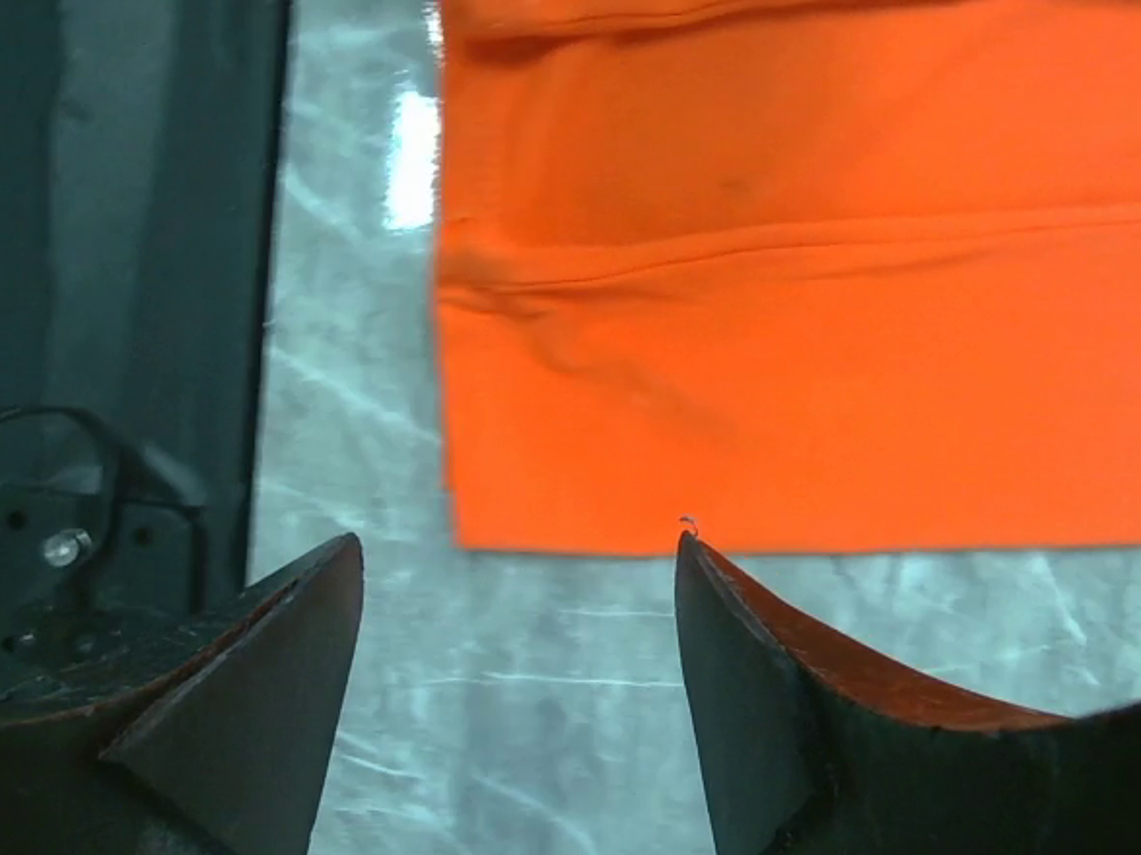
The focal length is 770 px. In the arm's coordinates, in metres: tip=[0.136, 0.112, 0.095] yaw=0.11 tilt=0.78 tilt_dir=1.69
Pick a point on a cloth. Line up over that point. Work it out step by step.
Cloth: pixel (792, 271)
Where the gripper would land: (531, 495)
Error right in the picture ≈ 0.078 m
Error up in the picture ≈ 0.068 m
Picture right, in the arm's axes = (cos(yaw), sin(yaw)) = (cos(0.11), sin(0.11)) = (0.994, 0.110)
Picture up, in the arm's axes = (-sin(yaw), cos(yaw)) = (-0.110, 0.994)
Move = error right × picture right + error up × picture up = 0.078 × (0.994, 0.110) + 0.068 × (-0.110, 0.994) = (0.070, 0.076) m
New position = tip + move = (0.136, 0.112) + (0.070, 0.076) = (0.206, 0.188) m
Length of the move = √(0.070² + 0.076²) = 0.103 m
Lined up before the move (within 0.02 m)? 0.103 ≥ 0.02, so no
